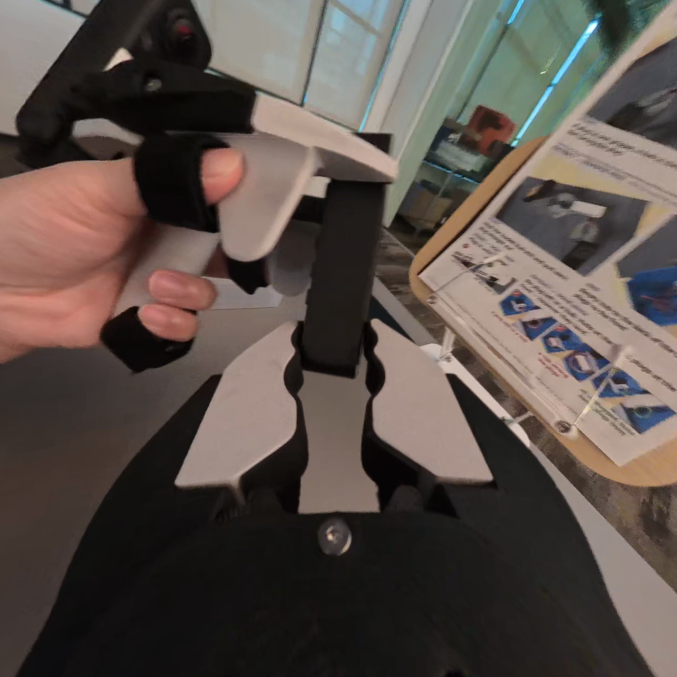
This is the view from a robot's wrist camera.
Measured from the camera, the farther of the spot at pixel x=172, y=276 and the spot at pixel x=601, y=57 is the spot at pixel x=601, y=57.
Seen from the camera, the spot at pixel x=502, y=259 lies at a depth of 13.3 inches.
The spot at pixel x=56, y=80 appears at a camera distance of 5.2 inches.
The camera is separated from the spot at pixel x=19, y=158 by 5.5 inches.
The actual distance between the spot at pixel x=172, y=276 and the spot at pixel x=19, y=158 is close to 4.0 inches.
